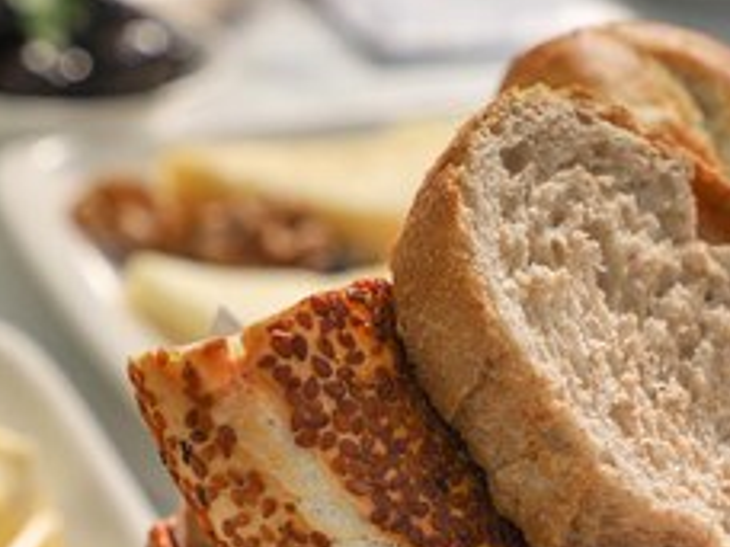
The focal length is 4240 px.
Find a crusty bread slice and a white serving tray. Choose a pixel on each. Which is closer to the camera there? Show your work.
Crusty bread slice: at (356, 503), depth ≈ 69.7 cm
White serving tray: at (88, 158), depth ≈ 105.6 cm
Comparison: 69.7 < 105.6
Closer to the camera: crusty bread slice
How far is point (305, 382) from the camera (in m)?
0.69
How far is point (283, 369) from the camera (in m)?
0.69
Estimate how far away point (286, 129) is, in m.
1.09
